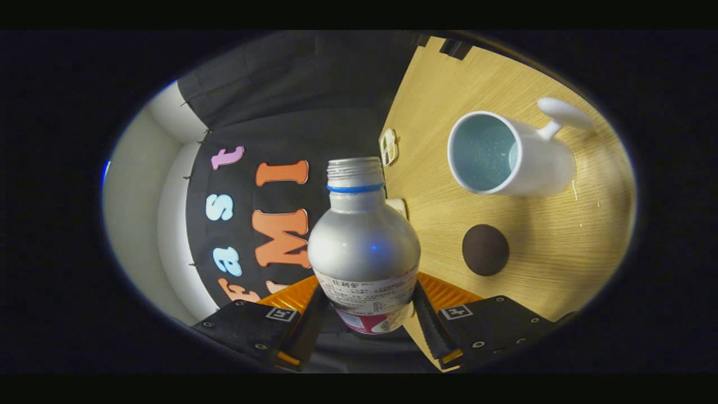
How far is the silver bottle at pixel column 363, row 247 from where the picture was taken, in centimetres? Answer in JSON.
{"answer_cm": 8.0}
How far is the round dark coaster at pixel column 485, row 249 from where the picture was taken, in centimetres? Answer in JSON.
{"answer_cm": 19.0}
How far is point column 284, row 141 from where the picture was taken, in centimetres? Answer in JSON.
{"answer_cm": 78.9}
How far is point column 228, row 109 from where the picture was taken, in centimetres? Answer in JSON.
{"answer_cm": 64.9}
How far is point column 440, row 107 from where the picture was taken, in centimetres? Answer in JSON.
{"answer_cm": 24.3}
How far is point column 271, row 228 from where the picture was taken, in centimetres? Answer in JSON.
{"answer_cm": 76.0}
